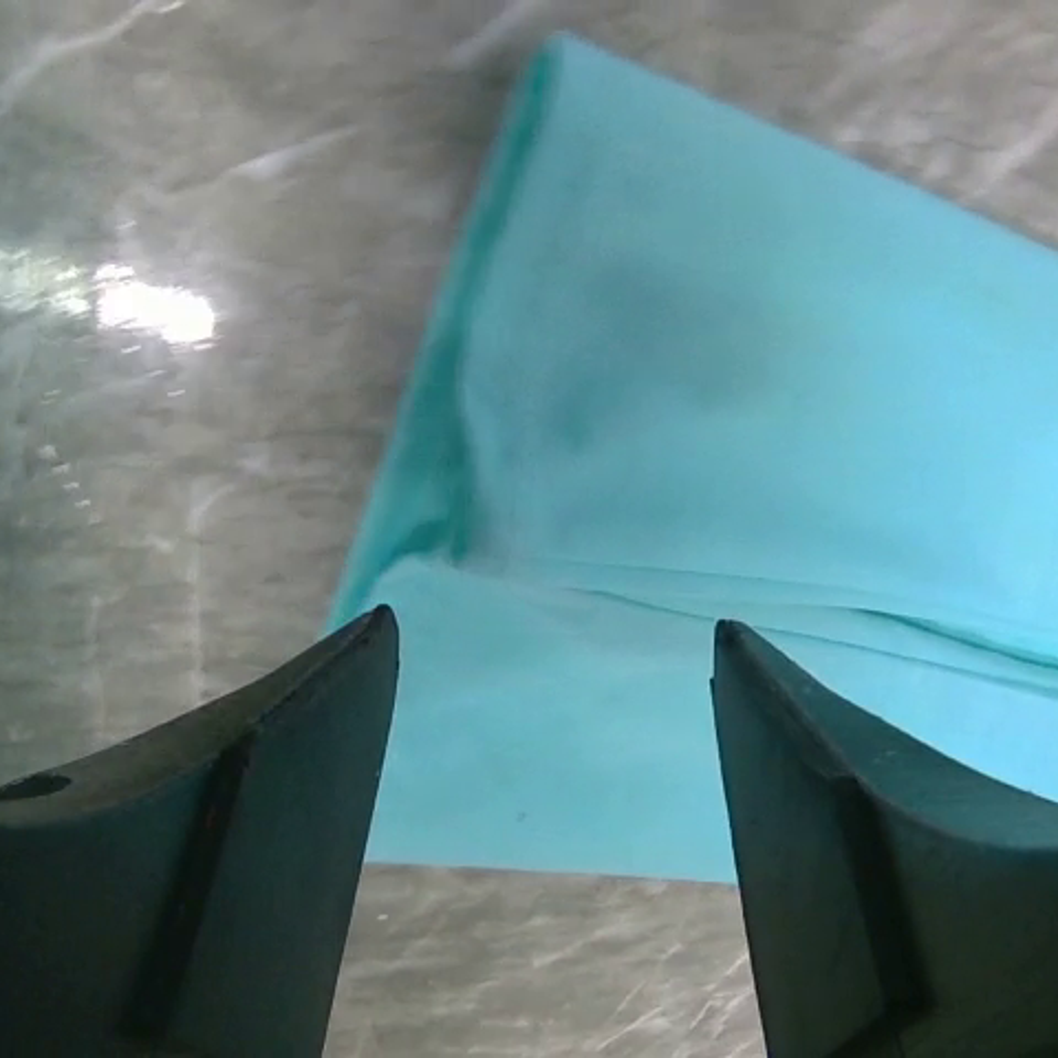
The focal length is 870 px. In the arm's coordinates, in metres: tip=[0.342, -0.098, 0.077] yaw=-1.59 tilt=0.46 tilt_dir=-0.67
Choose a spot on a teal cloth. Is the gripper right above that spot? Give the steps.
Teal cloth: pixel (735, 375)
Spot straight below the gripper: (483, 470)
Error right in the picture ≈ 0.063 m
Error up in the picture ≈ 0.019 m
Picture right, in the arm's axes = (cos(yaw), sin(yaw)) = (cos(-1.59), sin(-1.59)) = (-0.019, -1.000)
Picture up, in the arm's axes = (-sin(yaw), cos(yaw)) = (1.000, -0.019)
Move = error right * picture right + error up * picture up = 0.063 * (-0.019, -1.000) + 0.019 * (1.000, -0.019) = (0.018, -0.063) m
Target = tip + move = (0.342, -0.098) + (0.018, -0.063) = (0.360, -0.161) m
Distance to move = sqrt(0.018^2 + (-0.063)^2) = 0.066 m
Lined up (within 0.02 m)? 0.066 >= 0.02, so no
